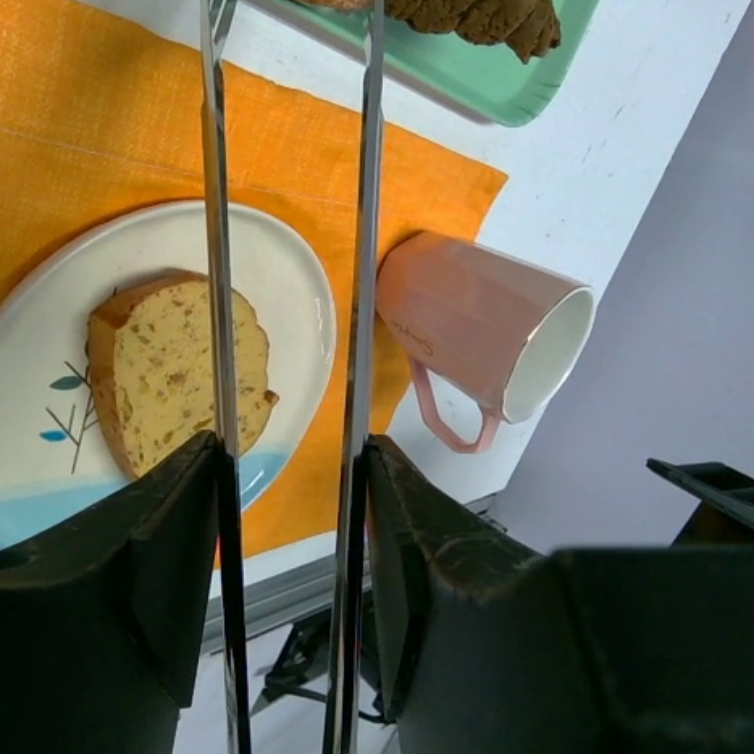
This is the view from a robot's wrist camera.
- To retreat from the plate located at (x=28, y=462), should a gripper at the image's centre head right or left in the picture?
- right
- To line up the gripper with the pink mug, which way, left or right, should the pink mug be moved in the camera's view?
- left
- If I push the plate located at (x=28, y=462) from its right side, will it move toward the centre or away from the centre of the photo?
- away from the centre
